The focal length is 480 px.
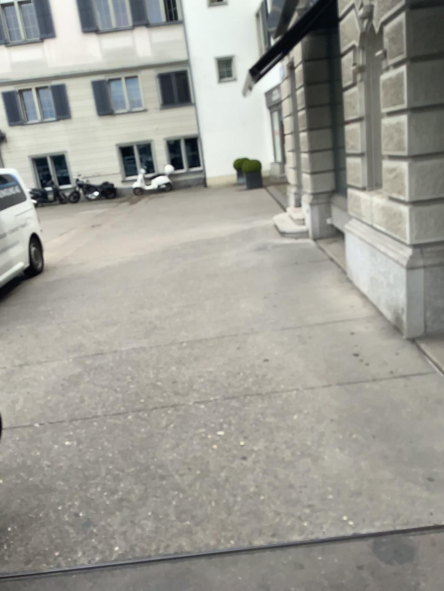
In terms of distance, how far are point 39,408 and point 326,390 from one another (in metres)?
2.10

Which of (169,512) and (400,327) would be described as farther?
(400,327)

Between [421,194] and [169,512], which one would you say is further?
[421,194]

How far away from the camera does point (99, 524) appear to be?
2.36m

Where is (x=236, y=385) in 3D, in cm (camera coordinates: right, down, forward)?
(11, 70, 352)

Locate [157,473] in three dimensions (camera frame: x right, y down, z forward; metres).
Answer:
(-0.35, 1.02, 2.67)

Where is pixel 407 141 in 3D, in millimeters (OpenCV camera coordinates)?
(1307, -1043, 3396)

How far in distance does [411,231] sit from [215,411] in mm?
1902

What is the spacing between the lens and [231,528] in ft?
7.23

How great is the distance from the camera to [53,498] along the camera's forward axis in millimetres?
2594

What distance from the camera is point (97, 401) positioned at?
3.59 metres

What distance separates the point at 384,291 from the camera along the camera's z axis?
4246 millimetres

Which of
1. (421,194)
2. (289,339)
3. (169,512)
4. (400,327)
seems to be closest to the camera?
(169,512)

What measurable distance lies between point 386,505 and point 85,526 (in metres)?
1.43

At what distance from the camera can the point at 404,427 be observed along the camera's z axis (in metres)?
2.73

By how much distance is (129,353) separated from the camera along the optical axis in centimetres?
442

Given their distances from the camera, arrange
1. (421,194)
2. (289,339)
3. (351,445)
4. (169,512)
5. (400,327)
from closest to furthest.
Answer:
(169,512) → (351,445) → (421,194) → (400,327) → (289,339)

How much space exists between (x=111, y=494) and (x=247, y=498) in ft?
2.42

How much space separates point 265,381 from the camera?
3.52 m

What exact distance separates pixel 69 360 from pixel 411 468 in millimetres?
3143

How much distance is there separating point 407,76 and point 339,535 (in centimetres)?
291

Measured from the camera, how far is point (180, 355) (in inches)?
165

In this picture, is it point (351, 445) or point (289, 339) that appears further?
point (289, 339)
